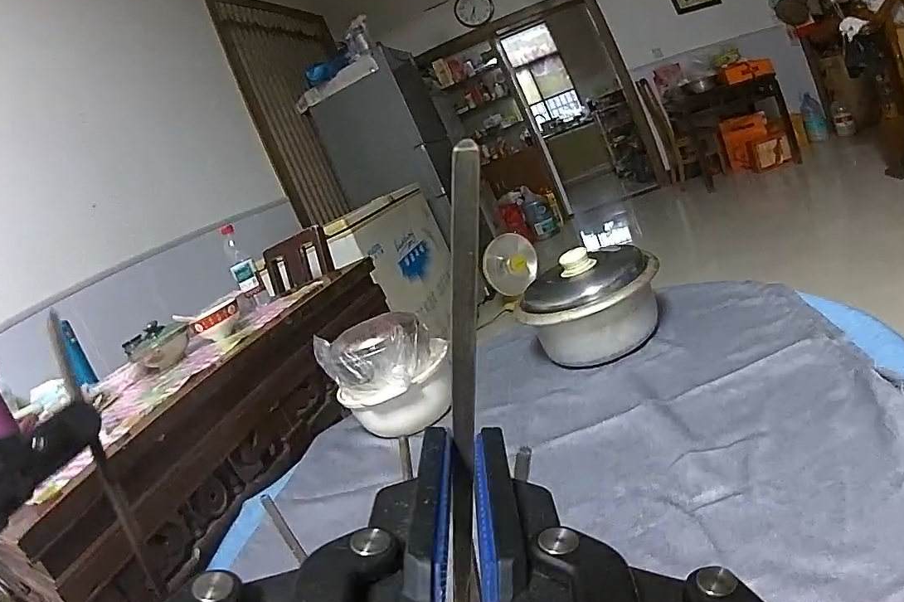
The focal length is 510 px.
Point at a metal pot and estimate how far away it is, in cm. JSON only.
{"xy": [592, 308], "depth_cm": 62.6}
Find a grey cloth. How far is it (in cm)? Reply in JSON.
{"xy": [748, 443], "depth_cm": 40.4}
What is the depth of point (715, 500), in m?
0.365
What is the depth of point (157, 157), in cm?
188.6
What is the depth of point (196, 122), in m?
2.161
